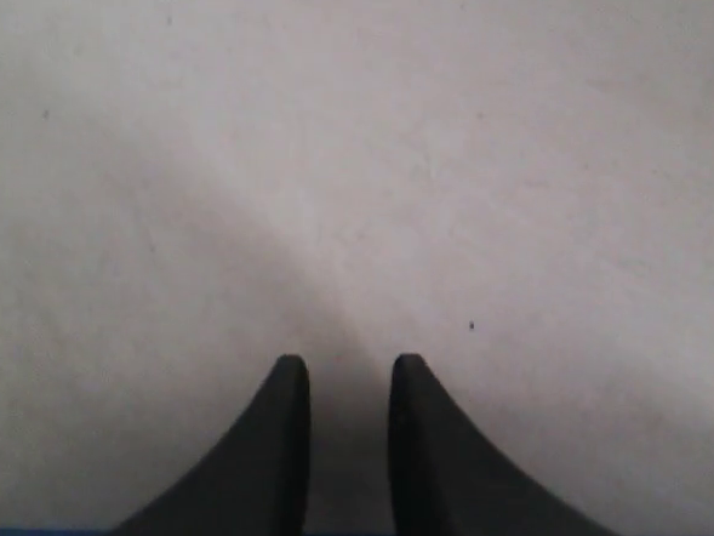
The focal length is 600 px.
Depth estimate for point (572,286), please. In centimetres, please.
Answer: 13.4 centimetres.
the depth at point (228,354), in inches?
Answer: 5.0 inches.
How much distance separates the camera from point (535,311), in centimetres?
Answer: 13.2 centimetres.
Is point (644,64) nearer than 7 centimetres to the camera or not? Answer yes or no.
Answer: No.
